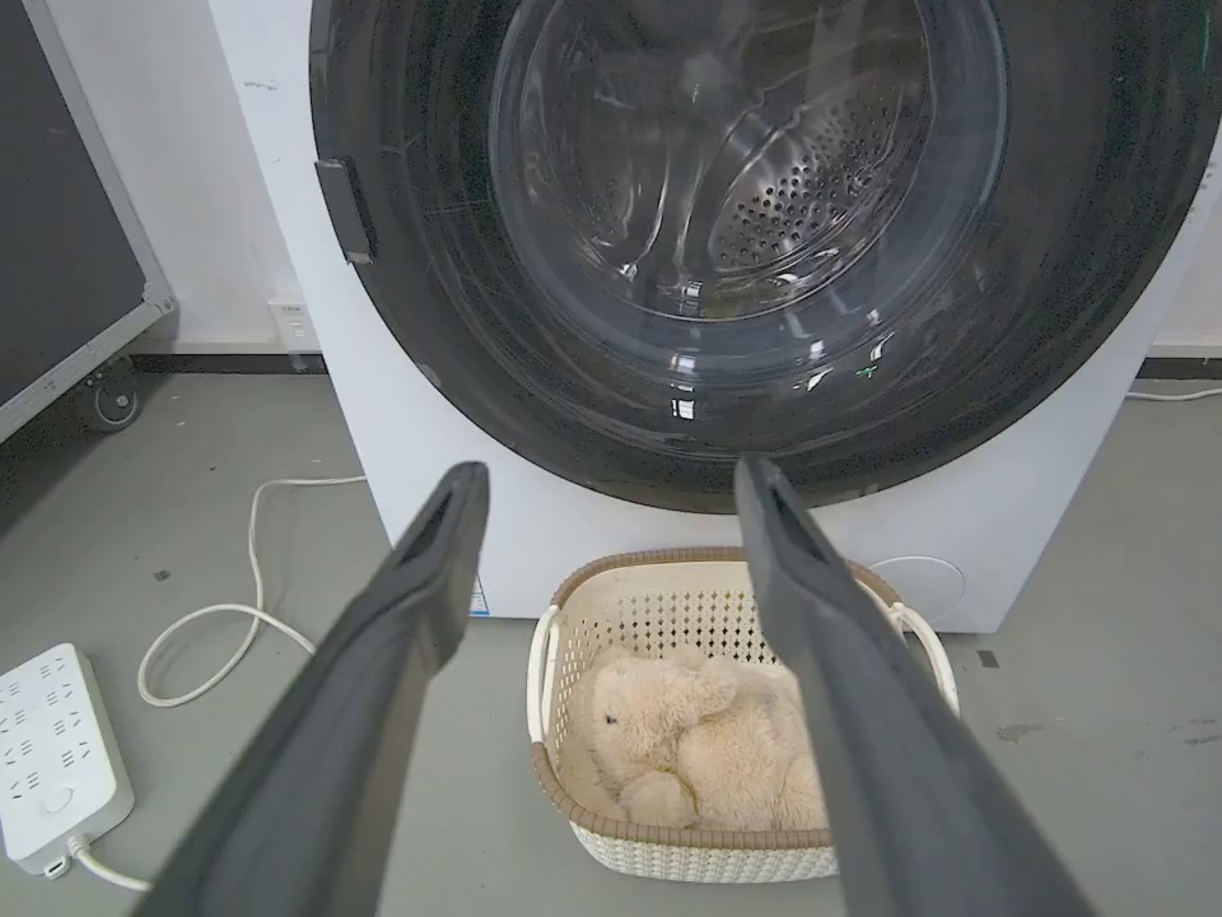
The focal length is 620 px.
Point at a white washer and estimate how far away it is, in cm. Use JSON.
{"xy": [1010, 135], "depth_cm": 36.1}
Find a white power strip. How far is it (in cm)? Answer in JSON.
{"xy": [65, 794], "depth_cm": 53.1}
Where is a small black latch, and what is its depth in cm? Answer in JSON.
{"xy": [336, 173], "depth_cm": 35.9}
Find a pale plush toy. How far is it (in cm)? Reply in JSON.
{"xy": [688, 717], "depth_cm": 47.3}
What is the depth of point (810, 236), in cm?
43.9
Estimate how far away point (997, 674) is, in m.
0.630
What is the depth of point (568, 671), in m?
0.528
